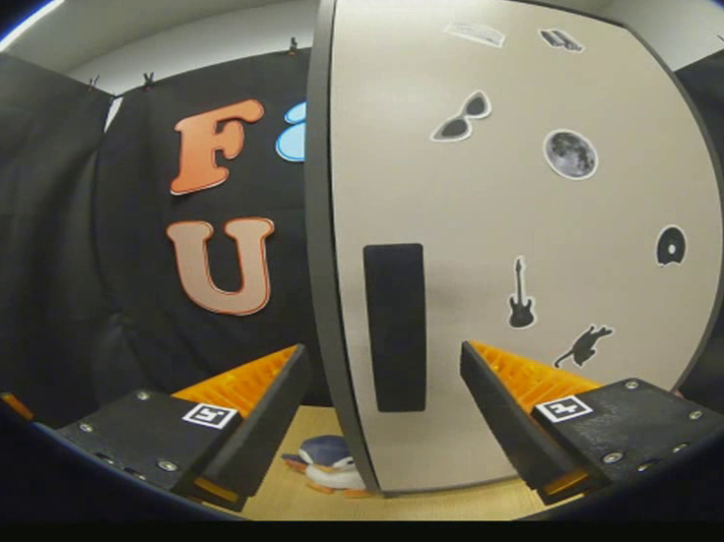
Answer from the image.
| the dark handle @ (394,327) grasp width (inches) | 1.5 |
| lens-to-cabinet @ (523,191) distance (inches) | 8.1 |
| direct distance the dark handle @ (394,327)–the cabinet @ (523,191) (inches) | 5.5 |
